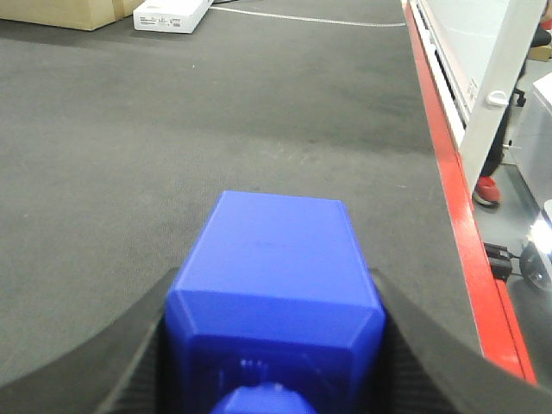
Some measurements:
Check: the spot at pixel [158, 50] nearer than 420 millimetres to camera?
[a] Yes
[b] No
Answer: [b]
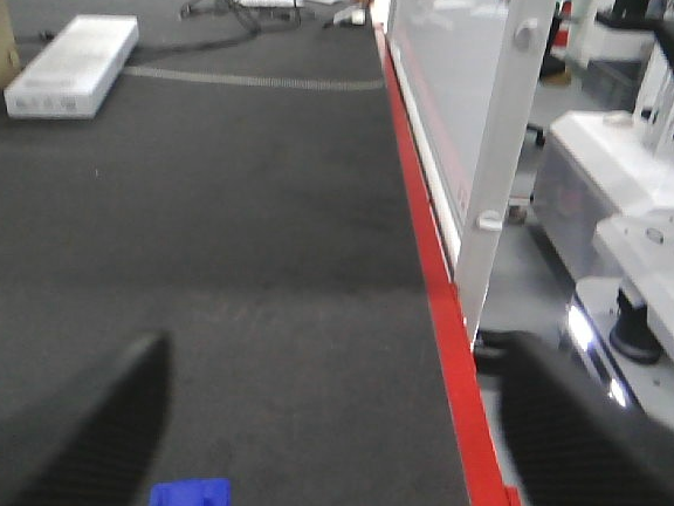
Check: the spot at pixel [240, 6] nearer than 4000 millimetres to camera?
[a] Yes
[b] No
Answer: [a]
